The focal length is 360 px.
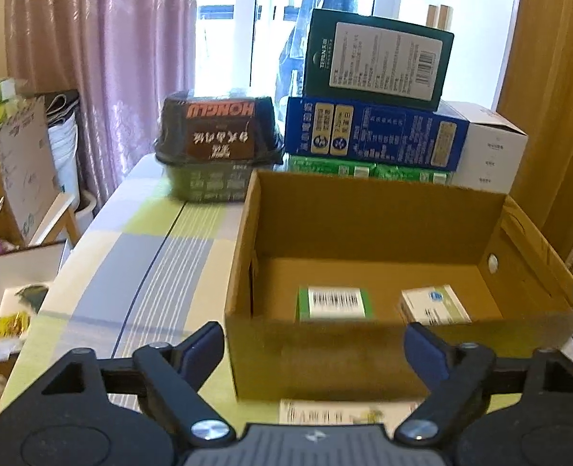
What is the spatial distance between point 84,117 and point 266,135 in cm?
127.3

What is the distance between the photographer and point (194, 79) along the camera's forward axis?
4.461 feet

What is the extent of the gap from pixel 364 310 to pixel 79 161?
1.658m

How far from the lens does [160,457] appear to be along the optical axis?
5.0 cm

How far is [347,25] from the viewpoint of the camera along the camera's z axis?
402 mm

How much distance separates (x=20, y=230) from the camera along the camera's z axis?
2.935ft

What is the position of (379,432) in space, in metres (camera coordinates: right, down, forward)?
(0.017, 0.037, 0.057)

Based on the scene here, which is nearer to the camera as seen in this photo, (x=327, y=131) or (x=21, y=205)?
(x=327, y=131)

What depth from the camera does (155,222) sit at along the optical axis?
52.5 cm

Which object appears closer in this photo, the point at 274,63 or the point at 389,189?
the point at 389,189

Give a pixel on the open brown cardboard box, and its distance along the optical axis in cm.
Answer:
[373,218], 42.3 cm

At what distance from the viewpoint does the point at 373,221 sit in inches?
16.71

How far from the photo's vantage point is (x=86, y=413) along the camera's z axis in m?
0.058

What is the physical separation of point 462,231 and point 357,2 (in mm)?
1748

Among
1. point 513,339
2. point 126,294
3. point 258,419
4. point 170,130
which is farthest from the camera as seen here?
point 170,130

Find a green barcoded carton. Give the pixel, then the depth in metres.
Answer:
(335,303), 0.260 metres

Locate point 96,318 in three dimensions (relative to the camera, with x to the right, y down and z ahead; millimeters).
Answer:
(-225, 98, 368)

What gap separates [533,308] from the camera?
331 millimetres

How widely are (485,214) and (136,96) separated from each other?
1468mm
